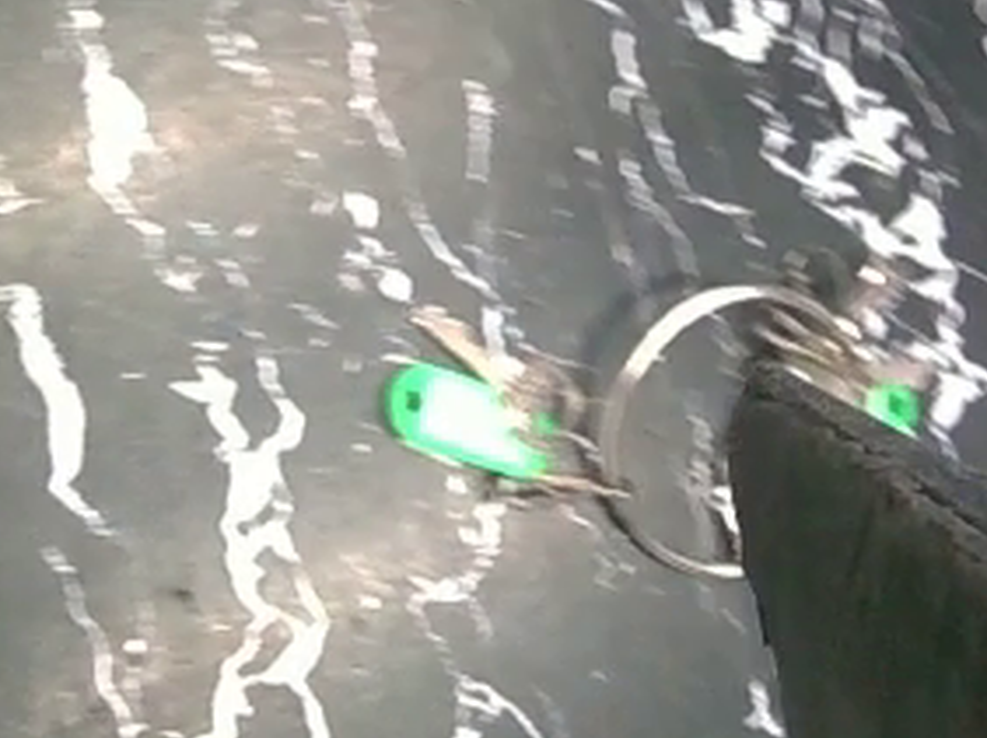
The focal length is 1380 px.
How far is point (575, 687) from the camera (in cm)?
36.8
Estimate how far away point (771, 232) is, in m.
0.40
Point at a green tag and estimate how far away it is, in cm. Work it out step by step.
Position in the image: (446, 414)
Edge pixels: (455, 464), (482, 384)
Size in the image = sqrt((482 - 455)^2 + (464 - 384)^2) = 84 px
Real size: about 2.2 cm
Distance = focal length * real size / size in the image = 1380 * 2.2 / 84 = 36.1 cm
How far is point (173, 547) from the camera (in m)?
0.34
